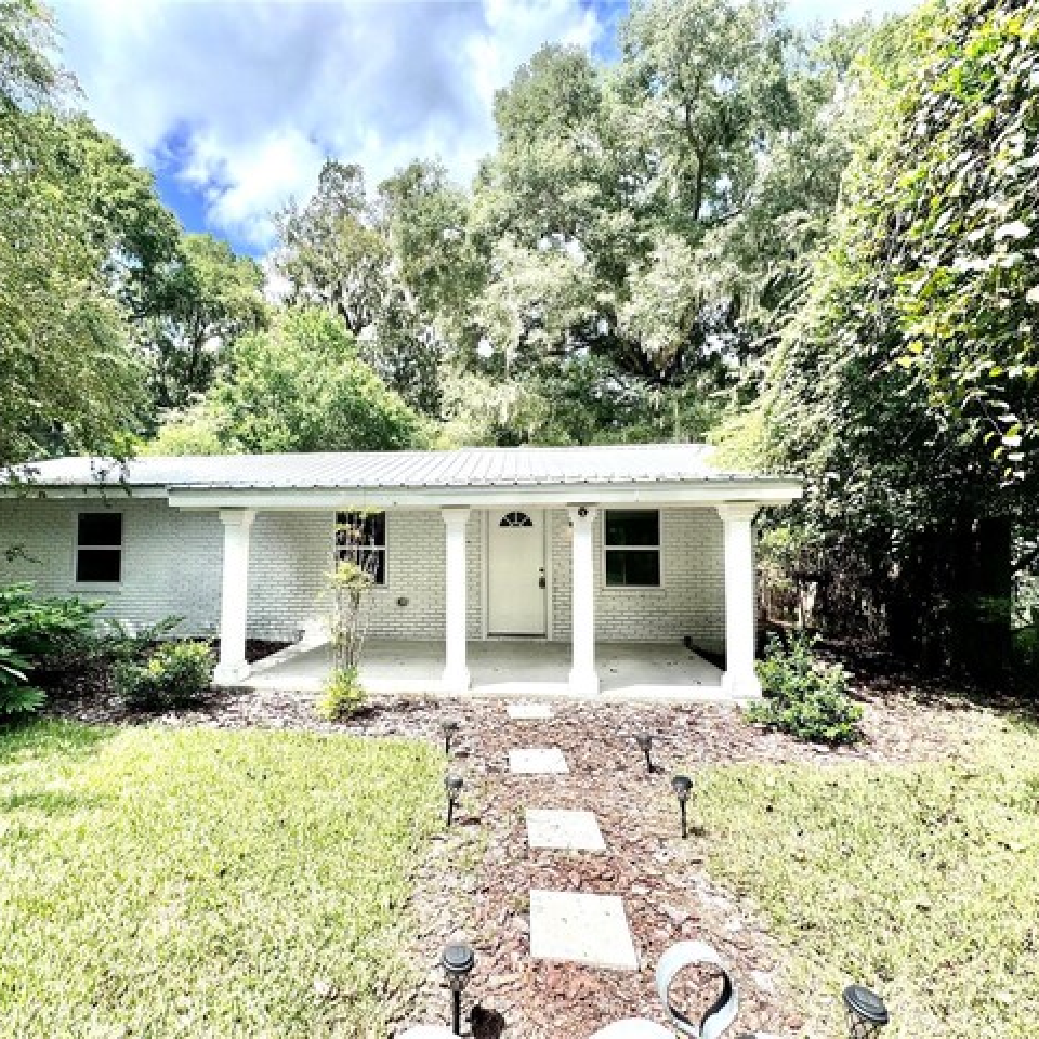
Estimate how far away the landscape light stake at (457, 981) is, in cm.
216.6
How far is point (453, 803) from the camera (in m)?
3.865
